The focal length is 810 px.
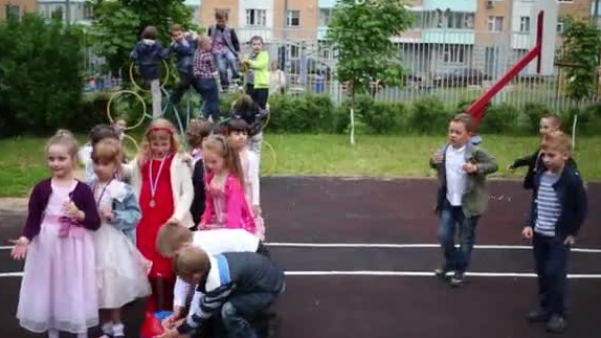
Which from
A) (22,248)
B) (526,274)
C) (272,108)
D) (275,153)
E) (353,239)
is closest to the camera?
(22,248)

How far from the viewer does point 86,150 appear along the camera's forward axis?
6417mm

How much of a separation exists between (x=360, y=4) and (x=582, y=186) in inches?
482

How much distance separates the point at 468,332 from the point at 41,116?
12.4 meters

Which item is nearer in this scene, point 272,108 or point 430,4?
point 272,108

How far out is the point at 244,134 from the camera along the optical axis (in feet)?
21.7

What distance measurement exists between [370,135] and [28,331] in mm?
12456

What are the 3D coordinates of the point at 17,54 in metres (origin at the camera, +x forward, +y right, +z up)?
(16.01, -5.57, 2.24)

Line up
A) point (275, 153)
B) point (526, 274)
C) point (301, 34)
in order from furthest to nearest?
1. point (301, 34)
2. point (275, 153)
3. point (526, 274)

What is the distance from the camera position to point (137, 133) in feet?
53.2

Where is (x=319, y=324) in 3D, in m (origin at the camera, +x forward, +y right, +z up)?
(5.99, 0.14, -1.15)

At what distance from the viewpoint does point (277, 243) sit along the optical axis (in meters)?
8.53

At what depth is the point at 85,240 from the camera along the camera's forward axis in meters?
5.14

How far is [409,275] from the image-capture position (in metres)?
7.33

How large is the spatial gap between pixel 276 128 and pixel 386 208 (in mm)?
7752

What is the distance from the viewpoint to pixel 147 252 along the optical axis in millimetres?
5811

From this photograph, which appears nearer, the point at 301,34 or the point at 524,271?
the point at 524,271

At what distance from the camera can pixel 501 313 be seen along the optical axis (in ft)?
20.7

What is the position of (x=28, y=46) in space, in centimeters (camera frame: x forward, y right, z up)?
(1604, -535, 241)

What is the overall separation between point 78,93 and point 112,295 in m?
12.1

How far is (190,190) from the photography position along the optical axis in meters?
5.80

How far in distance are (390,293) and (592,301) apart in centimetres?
166

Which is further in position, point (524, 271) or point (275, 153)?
point (275, 153)
